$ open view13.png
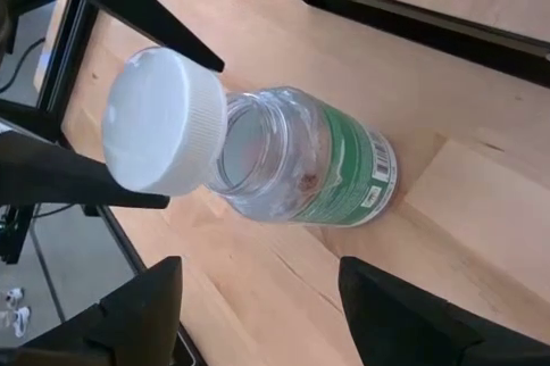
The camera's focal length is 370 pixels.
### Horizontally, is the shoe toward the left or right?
Left

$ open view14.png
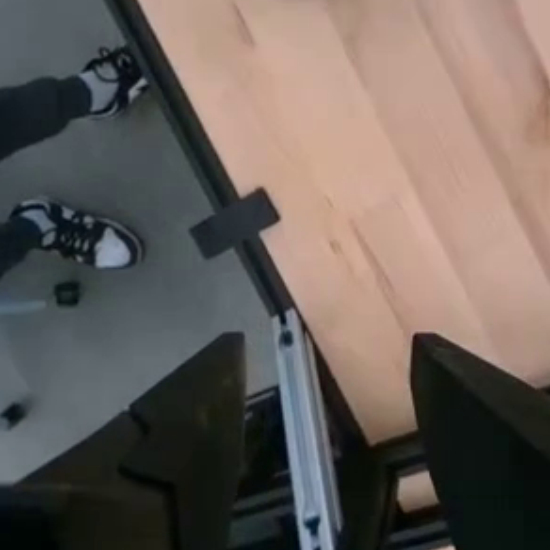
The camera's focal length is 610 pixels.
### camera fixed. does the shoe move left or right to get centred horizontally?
Right

